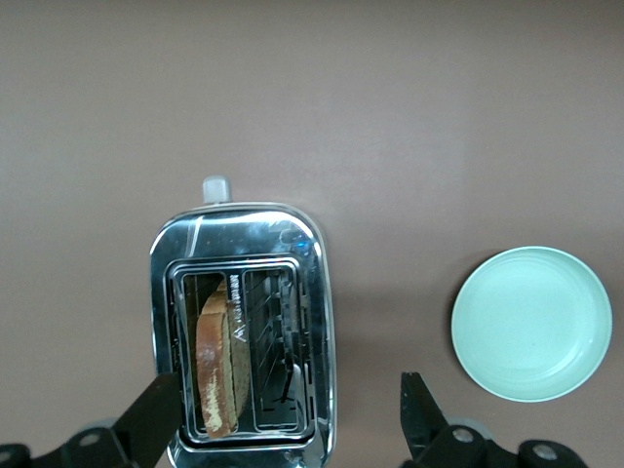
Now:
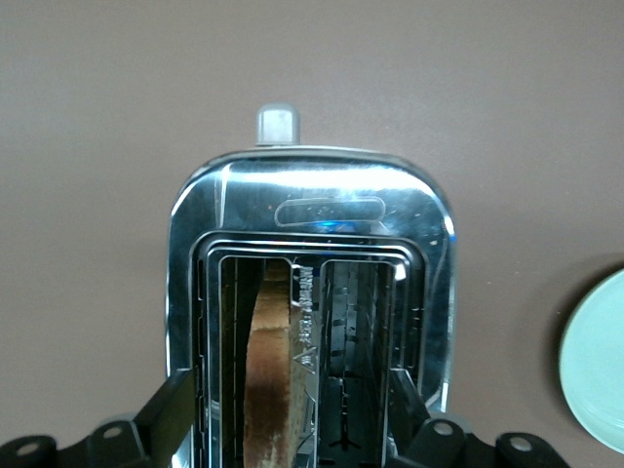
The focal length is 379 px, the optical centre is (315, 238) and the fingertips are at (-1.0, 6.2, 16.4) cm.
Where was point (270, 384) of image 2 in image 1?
[209, 340]
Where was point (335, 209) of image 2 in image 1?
[246, 239]
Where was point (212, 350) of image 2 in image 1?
[181, 333]
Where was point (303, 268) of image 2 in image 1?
[232, 276]
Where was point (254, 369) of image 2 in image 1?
[201, 333]
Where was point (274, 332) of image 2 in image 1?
[214, 315]
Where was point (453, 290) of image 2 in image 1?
[323, 281]
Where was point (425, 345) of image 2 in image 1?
[310, 316]
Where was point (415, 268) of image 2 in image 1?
[299, 270]
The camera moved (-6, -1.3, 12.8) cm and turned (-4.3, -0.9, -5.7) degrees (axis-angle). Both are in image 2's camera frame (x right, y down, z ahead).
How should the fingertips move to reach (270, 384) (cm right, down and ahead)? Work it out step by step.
Match in image 1: (209, 340)
Lens distortion: small
Without the rotation = (209, 340) rotated by (4.3, 0.9, 5.7) degrees = (209, 299)
Parallax in y = 299 - 384 = -85 px
Pixels from centre = 299 - 238 = 61 px
Depth = (focal length * move down - pixels from centre * move ahead) / parallax = (379 * (-1.3) - 61 * 12.8) / (-85) = (-492.7 - 780.8) / (-85) = -1273.5 / (-85) = 15.0 cm
Right of the camera = (x - centre x) * depth / focal length = (270 - 315) * 15.0 / 379 = -1.8 cm
Down from the camera = (y - centre y) * depth / focal length = (384 - 238) * 15.0 / 379 = 5.8 cm
From the fingertips = (right, down, depth) - fingertips = (-1.8, 5.8, 15.0) - (-1.0, 6.2, 16.4) = (-0.8, -0.4, -1.4) cm
Between the fingers? yes
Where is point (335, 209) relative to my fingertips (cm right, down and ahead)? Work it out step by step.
Match in image 1: (246, 239)
Lens distortion: small
Without the rotation = (246, 239) rotated by (4.3, 0.9, 5.7) degrees = (254, 204)
Parallax in x = 254 - 335 = -81 px
Pixels from centre = 254 - 315 = -61 px
Depth = (focal length * move right - pixels from centre * move ahead) / parallax = (379 * (-6) - (-61) * 12.8) / (-81) = (-2274 - (-780.8)) / (-81) = -1493.2 / (-81) = 18.4 cm
Right of the camera = (x - centre x) * depth / focal length = (335 - 315) * 18.4 / 379 = 1.0 cm
Down from the camera = (y - centre y) * depth / focal length = (209 - 238) * 18.4 / 379 = -1.4 cm
From the fingertips = (right, down, depth) - fingertips = (1.0, -1.4, 18.4) - (-1.0, 6.2, 16.4) = (2.0, -7.6, 2.0) cm
Between the fingers? no
